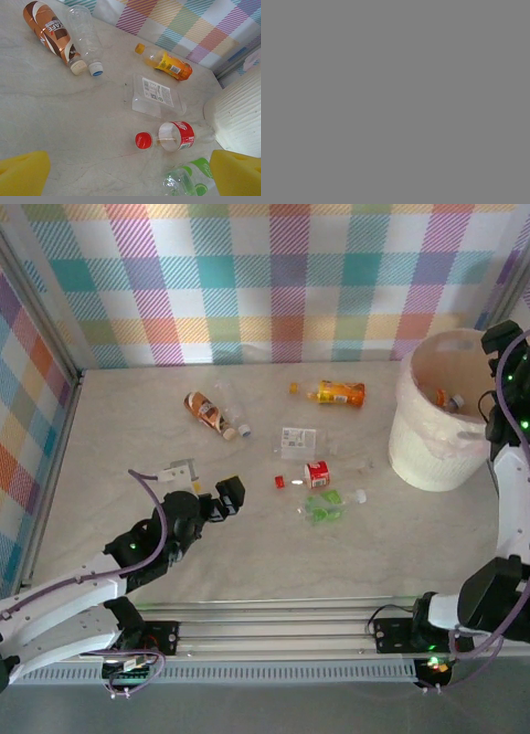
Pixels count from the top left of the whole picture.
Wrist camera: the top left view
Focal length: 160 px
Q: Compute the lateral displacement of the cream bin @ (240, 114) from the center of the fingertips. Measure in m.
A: 0.296 m to the right.
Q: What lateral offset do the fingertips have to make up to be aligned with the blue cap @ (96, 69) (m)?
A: 0.069 m to the left.
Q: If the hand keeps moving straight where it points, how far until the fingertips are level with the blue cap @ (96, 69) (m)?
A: 0.279 m.
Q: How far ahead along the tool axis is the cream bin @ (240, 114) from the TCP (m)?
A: 0.287 m.
